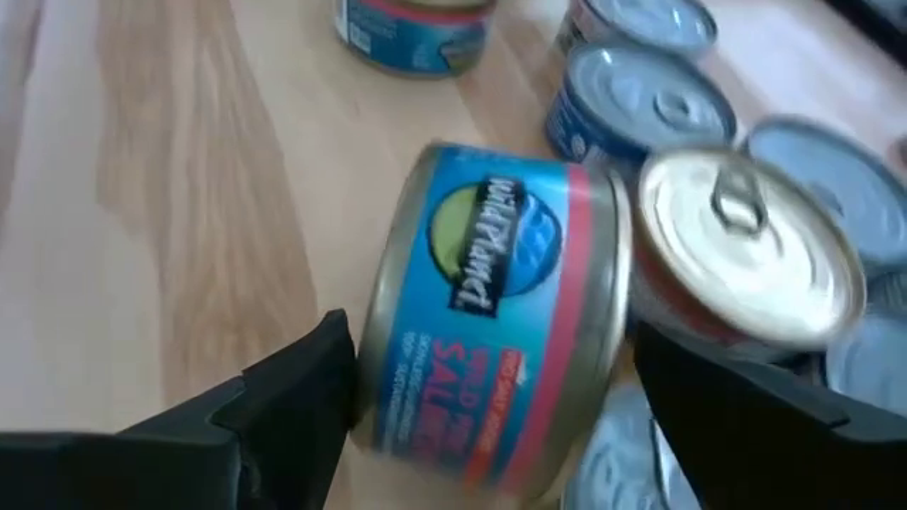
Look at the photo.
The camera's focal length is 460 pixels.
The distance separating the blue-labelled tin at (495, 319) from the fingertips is 2.6 centimetres.
